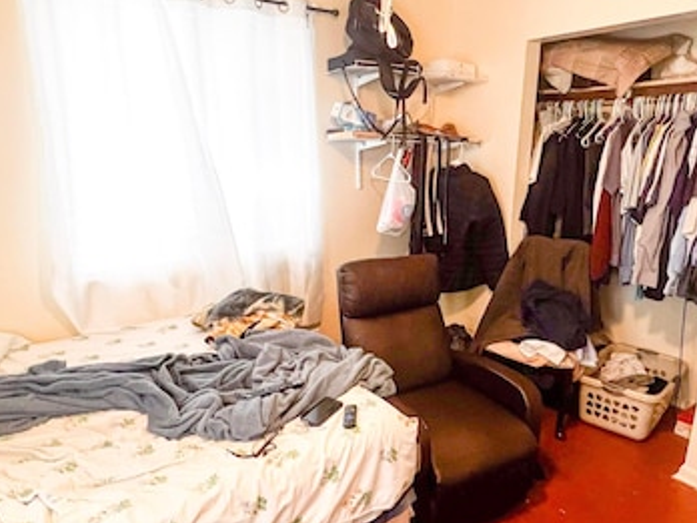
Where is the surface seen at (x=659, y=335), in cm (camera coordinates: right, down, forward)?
(186, 45, 276)

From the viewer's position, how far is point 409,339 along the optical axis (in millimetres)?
2302

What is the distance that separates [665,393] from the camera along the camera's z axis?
246 centimetres

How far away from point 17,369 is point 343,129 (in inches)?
70.6

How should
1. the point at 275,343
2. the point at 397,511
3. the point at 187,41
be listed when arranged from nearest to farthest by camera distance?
the point at 397,511, the point at 275,343, the point at 187,41

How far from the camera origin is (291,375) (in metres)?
1.75

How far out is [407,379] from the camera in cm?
224

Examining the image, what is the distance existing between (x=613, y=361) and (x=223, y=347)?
7.10ft

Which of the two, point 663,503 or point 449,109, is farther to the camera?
point 449,109

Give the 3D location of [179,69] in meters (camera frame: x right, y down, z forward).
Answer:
(-0.72, -0.83, 2.29)

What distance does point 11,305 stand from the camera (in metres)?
2.21

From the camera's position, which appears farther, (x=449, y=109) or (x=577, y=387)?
(x=449, y=109)

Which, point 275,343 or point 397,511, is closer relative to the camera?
point 397,511

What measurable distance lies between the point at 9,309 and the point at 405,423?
1748mm

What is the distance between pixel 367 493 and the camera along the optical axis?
4.85 ft

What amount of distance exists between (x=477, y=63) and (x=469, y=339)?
1.69 meters

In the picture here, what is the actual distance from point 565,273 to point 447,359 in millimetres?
883

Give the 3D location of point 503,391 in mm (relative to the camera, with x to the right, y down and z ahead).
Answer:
(688, 573, 2072)

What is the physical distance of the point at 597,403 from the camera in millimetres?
2589

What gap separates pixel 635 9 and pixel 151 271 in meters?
2.51

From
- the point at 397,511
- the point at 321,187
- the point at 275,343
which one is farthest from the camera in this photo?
the point at 321,187

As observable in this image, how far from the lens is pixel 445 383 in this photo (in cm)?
231

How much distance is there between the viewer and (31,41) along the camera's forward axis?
2.08 metres
